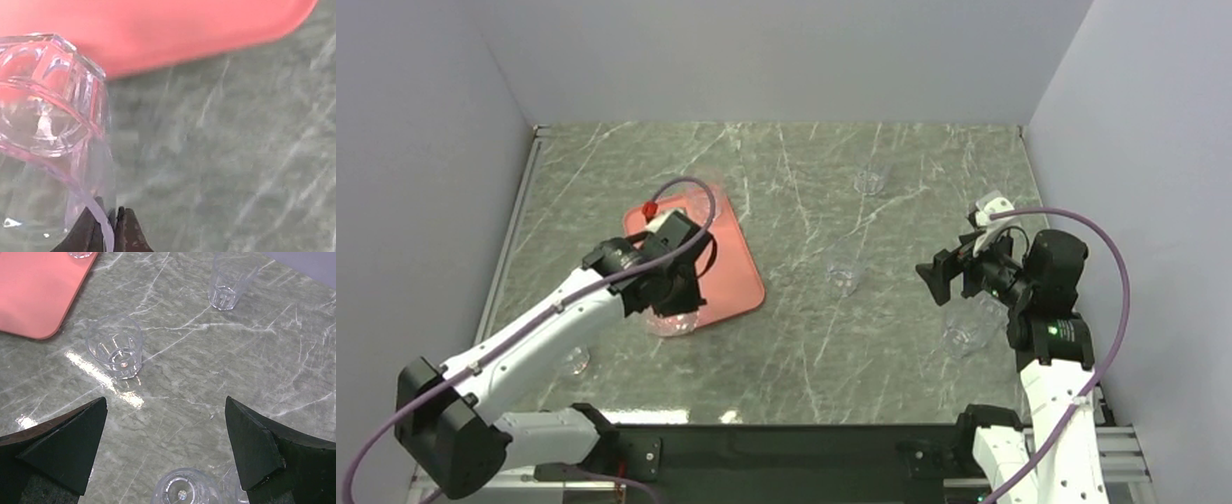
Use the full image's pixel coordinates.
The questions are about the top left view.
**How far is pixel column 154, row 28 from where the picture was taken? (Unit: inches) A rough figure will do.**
It's about 10 in away.

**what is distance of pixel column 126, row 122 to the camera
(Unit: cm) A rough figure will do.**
Depth: 27 cm.

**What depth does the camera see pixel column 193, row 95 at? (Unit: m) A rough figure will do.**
Estimated at 0.28 m.

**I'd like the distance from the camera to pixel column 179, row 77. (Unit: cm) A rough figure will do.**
27 cm.

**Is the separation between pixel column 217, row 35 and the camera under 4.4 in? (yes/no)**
no

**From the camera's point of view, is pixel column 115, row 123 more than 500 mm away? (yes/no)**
no

